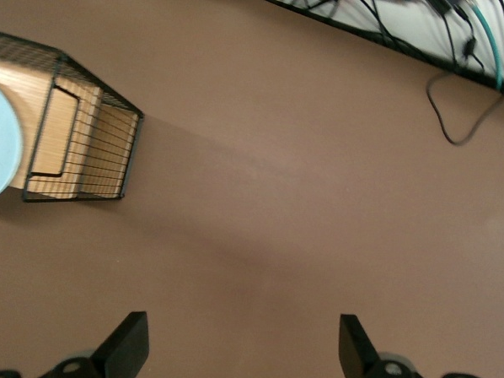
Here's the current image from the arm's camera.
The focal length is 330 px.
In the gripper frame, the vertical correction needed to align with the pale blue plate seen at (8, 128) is 12.4 cm up.
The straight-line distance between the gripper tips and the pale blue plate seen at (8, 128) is 41.5 cm.
